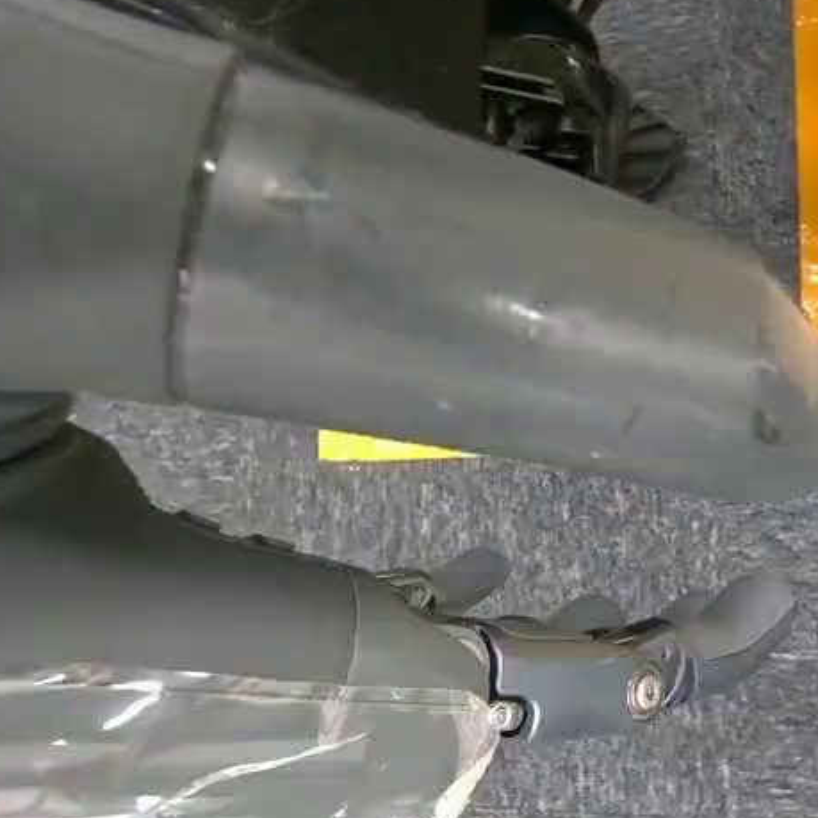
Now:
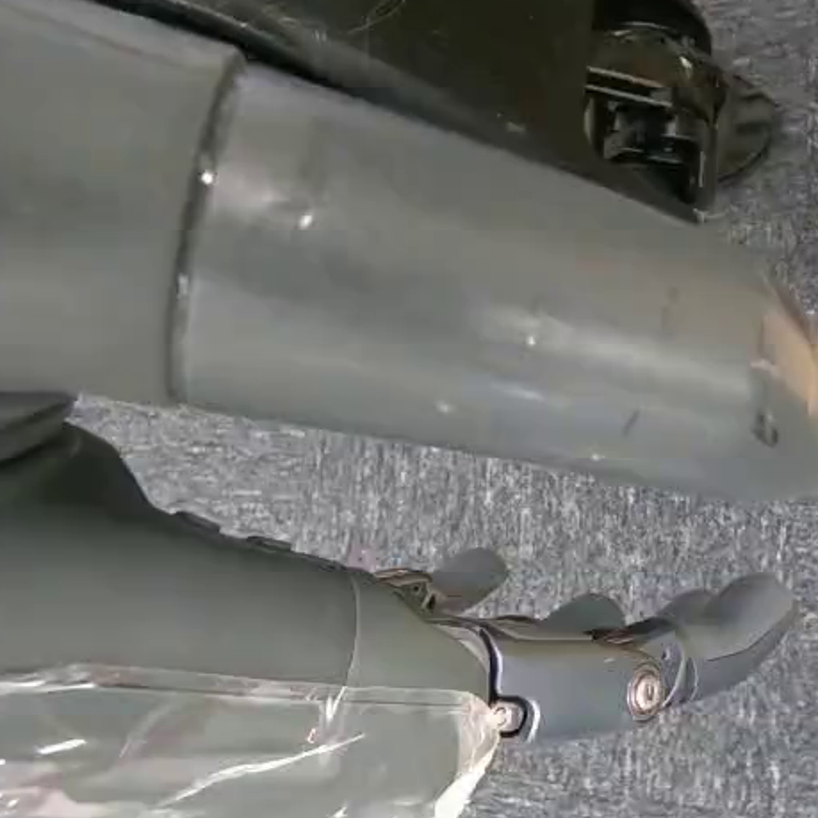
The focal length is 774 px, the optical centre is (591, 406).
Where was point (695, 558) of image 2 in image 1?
[632, 566]
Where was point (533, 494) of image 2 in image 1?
[469, 518]
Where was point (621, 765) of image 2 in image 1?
[574, 781]
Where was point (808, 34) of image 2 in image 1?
[702, 67]
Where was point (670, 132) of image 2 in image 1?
[565, 127]
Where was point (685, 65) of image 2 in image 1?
[572, 64]
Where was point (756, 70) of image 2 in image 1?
[656, 101]
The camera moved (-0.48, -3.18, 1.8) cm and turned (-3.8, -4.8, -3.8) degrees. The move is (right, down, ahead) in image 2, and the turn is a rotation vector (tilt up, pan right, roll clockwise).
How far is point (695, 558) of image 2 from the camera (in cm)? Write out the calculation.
Match in image 1: (632, 566)
Lens distortion: small
With the camera's turn undone = (632, 566) rotated by (3.8, 4.8, 3.8) degrees = (688, 519)
Disparity in y = 519 - 558 = -39 px
Pixels from centre = 519 - 406 = 113 px
Depth = (focal length · move down - pixels from centre · move ahead) / disparity = (774 · (-3.18) - 113 · 1.8) / (-39) = (-2461.32 - 203.4) / (-39) = -2664.72 / (-39) = 68.3 cm
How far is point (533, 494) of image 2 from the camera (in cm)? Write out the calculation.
Match in image 1: (469, 518)
Lens distortion: small
With the camera's turn undone = (469, 518) rotated by (3.8, 4.8, 3.8) degrees = (530, 459)
Disparity in y = 459 - 494 = -35 px
Pixels from centre = 459 - 406 = 53 px
Depth = (focal length · move down - pixels from centre · move ahead) / disparity = (774 · (-3.18) - 53 · 1.8) / (-35) = (-2461.32 - 95.4) / (-35) = -2556.72 / (-35) = 73.0 cm
